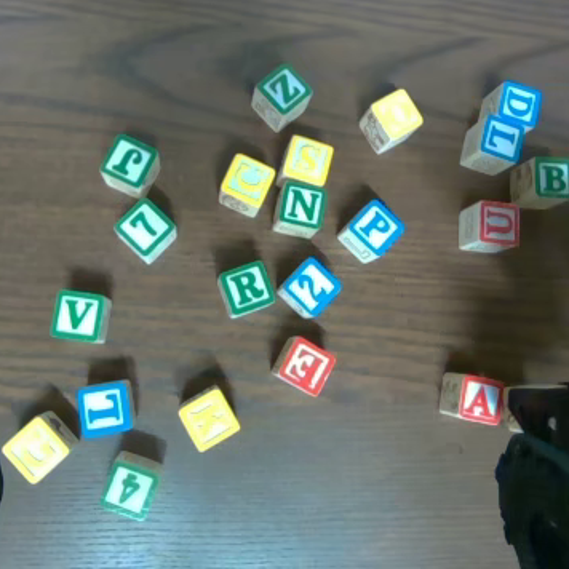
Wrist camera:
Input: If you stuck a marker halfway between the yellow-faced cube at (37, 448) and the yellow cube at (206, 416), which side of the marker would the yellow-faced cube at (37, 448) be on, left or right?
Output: left
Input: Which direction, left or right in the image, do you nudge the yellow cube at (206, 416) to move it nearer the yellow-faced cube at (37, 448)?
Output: left
